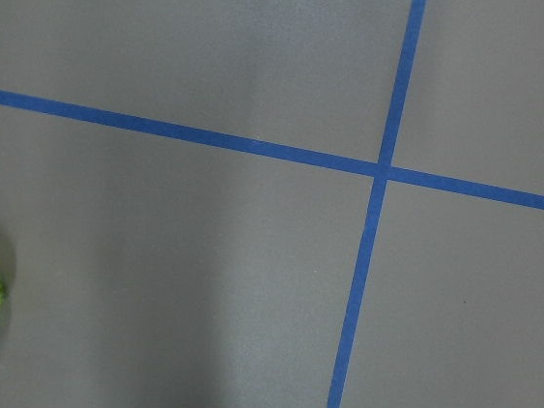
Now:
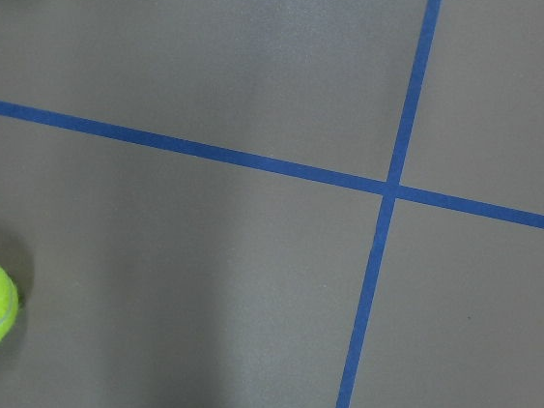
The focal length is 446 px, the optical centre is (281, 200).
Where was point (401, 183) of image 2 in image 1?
[393, 164]
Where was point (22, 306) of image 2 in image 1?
[5, 296]
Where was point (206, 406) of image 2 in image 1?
[196, 396]
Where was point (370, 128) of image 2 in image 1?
[360, 108]
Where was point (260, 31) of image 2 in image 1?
[245, 8]
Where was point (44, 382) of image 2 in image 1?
[30, 374]
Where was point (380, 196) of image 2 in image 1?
[371, 178]
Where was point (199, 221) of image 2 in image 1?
[185, 207]
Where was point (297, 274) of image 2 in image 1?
[287, 259]
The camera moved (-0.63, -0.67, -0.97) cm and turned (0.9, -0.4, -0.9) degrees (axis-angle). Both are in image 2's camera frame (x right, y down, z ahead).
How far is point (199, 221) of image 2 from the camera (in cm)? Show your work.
In image 1: (185, 207)
Lens distortion: small
Corrected for the turn = (185, 207) rotated by (-0.9, 0.4, 0.9) degrees = (188, 213)
Parallax in x = 188 − 199 = -11 px
Pixels from centre = 188 − 281 = -93 px
Depth = (focal length × move right − pixels from centre × move ahead) ÷ parallax = (446 × (-0.63) − (-93) × (-0.97)) ÷ (-11) = (-280.98 − 90.21) ÷ (-11) = -371.19 ÷ (-11) = 33.7 cm
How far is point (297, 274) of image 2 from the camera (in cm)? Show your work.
In image 1: (287, 259)
Lens distortion: small
Corrected for the turn = (287, 259) rotated by (-0.9, 0.4, 0.9) degrees = (289, 266)
Parallax in x = 289 − 297 = -8 px, too small to triangulate
Estimated depth ≈ 34.1 cm
